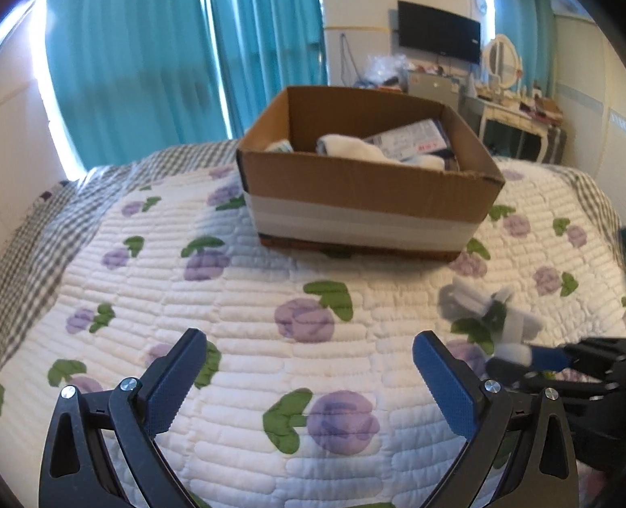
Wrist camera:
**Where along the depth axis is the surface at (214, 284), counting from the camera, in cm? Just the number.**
21.9

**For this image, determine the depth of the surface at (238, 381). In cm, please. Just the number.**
15.9

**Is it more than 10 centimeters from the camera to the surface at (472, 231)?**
yes

